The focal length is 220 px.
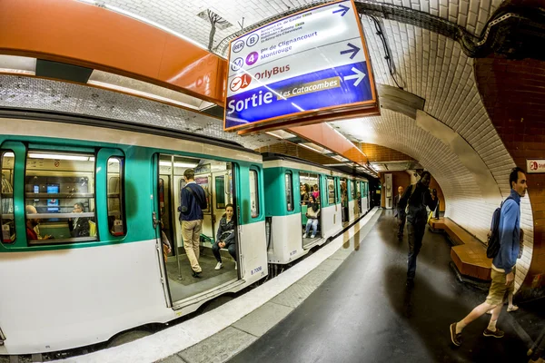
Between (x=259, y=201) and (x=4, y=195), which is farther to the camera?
(x=259, y=201)

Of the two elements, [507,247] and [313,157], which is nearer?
[507,247]

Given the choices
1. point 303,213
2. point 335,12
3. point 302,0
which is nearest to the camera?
point 335,12

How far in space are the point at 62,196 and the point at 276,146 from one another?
39.8 feet

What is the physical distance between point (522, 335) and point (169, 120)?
23.6ft

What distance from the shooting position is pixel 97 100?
4.36 metres

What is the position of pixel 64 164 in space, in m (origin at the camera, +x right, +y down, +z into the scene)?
(-3.95, -0.32, 4.20)

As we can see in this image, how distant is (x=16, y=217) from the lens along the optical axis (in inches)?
88.7

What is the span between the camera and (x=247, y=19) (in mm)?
2885

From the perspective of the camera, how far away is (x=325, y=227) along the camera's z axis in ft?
25.6

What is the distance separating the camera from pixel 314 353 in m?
2.38

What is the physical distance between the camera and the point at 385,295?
3605 mm

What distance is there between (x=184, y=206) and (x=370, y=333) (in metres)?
3.60

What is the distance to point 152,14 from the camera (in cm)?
283

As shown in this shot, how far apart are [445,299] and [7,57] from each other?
625 cm

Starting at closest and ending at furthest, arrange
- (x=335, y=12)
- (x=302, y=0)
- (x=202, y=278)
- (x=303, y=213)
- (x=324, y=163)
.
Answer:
(x=335, y=12), (x=302, y=0), (x=202, y=278), (x=303, y=213), (x=324, y=163)

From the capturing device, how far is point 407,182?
20.4 meters

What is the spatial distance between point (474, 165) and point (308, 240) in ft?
15.8

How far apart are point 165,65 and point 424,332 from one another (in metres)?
4.26

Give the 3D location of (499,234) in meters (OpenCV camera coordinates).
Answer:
(2.48, 0.58, 2.43)

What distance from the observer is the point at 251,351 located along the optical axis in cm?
244

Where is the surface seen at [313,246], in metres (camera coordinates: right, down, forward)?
(1.28, 2.01, 6.86)

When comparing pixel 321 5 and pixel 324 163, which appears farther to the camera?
pixel 324 163
